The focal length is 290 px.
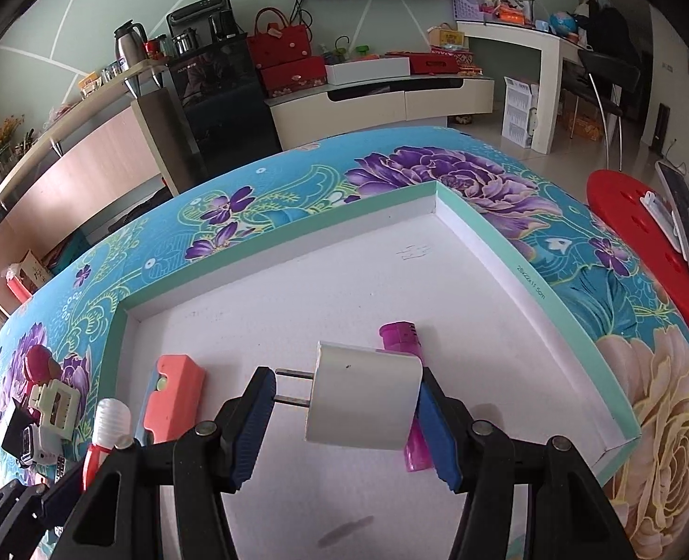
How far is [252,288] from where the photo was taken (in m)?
0.207

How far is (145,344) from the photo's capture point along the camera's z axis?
19.0 centimetres

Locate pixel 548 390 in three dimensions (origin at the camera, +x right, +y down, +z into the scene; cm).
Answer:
(11.4, 5.9, 12.1)

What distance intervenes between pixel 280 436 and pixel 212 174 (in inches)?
48.71

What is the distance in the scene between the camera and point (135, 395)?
0.159 meters

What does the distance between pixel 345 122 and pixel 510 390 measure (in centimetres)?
132.7

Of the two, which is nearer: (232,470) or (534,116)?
(232,470)

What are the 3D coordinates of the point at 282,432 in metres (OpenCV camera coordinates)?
(-0.033, 0.081, 0.134)

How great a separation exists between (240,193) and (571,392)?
356mm

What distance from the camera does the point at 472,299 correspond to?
0.170 m

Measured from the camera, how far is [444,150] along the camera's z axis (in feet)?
1.024

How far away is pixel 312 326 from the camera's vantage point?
177mm

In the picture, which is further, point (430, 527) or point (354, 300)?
point (354, 300)

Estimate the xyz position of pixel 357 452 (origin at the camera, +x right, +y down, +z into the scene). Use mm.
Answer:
(6, 84, 122)

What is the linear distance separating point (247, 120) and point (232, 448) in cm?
123.3

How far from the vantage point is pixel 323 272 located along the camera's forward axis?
0.677 ft

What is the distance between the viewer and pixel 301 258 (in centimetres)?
21.9

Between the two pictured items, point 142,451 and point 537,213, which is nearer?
point 142,451

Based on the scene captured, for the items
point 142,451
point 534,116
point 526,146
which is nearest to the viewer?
point 142,451

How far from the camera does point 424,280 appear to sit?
0.187 m

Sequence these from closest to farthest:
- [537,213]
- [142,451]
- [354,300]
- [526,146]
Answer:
[142,451], [354,300], [537,213], [526,146]

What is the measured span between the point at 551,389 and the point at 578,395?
20mm

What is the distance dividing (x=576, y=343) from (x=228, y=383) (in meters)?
0.205
